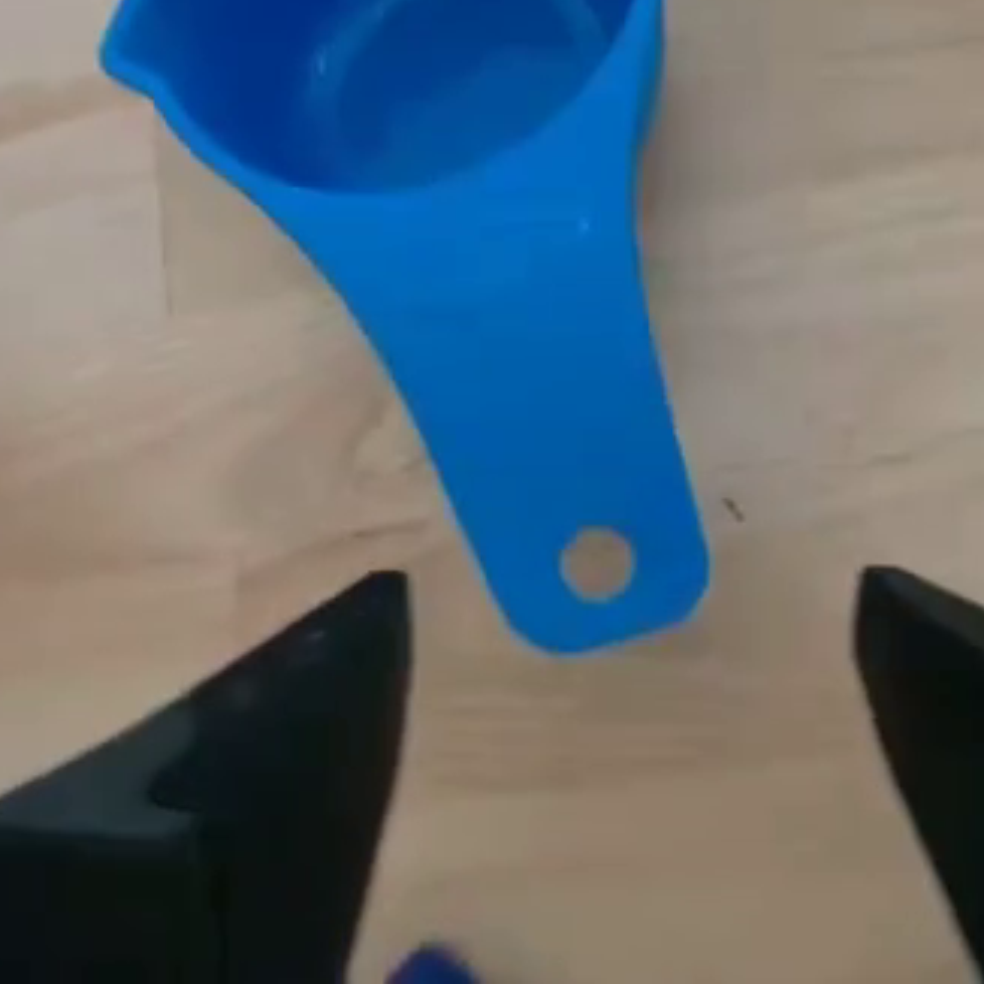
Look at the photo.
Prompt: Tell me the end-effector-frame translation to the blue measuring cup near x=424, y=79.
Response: left 31 mm, then up 58 mm, then forward 99 mm

